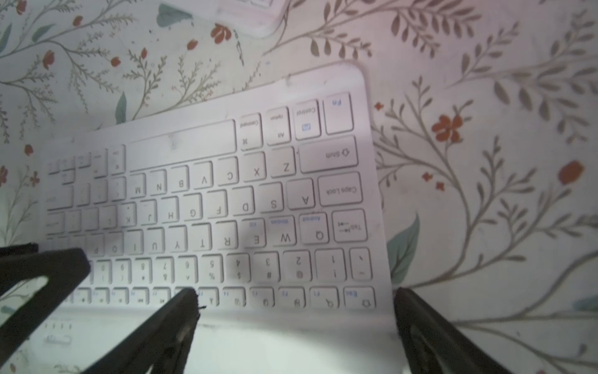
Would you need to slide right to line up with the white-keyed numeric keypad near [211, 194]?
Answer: no
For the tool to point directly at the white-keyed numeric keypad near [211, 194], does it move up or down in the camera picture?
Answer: up
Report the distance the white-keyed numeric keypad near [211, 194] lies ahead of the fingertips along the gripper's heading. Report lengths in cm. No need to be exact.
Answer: 5
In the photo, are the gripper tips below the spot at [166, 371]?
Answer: no
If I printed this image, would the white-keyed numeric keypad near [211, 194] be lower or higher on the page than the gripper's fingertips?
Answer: higher
